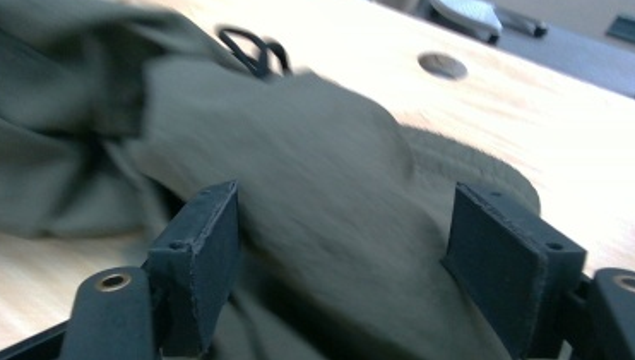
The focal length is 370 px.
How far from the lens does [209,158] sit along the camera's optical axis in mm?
115

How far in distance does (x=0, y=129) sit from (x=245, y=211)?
0.116 metres

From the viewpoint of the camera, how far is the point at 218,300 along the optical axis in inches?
3.20

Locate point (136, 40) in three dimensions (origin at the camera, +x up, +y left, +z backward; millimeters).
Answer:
(55, 72, -146)

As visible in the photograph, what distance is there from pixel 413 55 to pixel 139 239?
0.307 metres

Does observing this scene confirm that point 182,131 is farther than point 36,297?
No

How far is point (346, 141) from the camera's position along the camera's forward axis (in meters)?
0.127

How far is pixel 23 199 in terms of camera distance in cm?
17.0

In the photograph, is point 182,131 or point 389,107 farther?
point 389,107

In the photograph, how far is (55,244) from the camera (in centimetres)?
19.0

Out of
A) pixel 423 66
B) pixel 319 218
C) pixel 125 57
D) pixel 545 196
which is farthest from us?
pixel 423 66

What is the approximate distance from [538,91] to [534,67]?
0.168 feet

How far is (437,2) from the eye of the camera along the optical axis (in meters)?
1.873

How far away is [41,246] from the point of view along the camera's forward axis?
0.188 meters

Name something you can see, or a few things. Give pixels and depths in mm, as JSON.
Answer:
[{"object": "cloth", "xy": [327, 174], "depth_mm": 112}]

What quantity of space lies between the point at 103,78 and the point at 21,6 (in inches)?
1.38

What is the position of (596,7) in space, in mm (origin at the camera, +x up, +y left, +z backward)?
(534, -865, -1162)

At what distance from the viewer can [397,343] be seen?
9.1 cm
